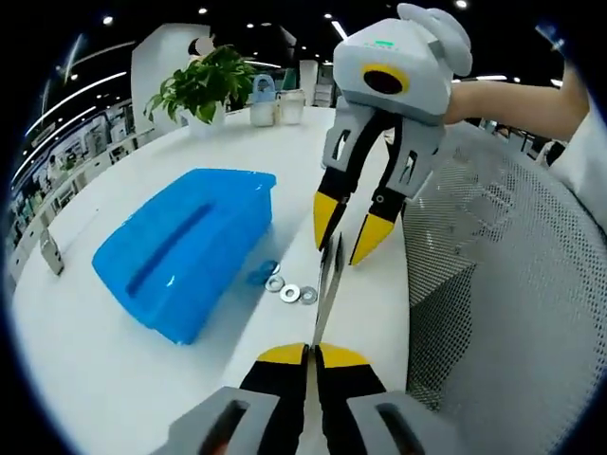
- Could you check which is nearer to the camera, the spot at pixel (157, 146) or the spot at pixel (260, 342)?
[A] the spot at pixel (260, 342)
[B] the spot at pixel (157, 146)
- [A] the spot at pixel (260, 342)
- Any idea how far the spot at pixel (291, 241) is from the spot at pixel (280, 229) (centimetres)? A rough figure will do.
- 2 centimeters
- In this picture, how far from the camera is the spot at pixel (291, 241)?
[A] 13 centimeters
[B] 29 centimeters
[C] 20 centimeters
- [C] 20 centimeters
